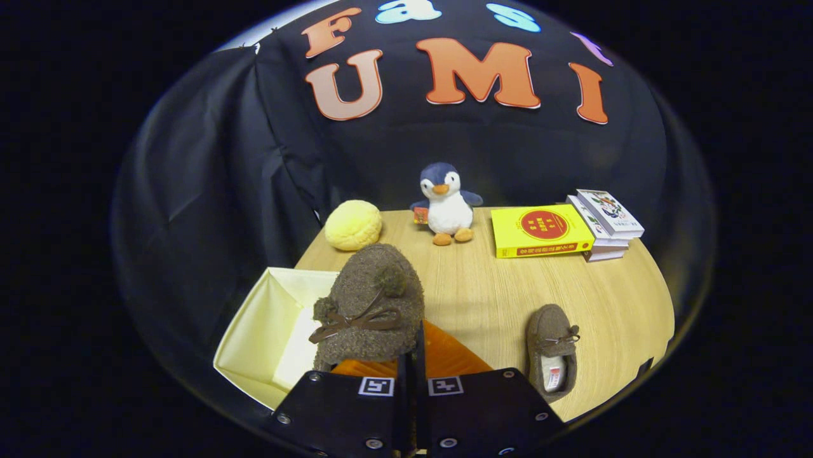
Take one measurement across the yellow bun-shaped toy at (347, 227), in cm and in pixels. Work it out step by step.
Real size ~ 17.0 cm
Edge pixels: (324, 237), (381, 213)
Apparent size = sqrt((381 - 324)**2 + (237 - 213)**2) = 62 px
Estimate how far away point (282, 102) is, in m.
0.56
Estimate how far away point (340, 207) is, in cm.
55.4
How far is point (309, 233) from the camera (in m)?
0.94
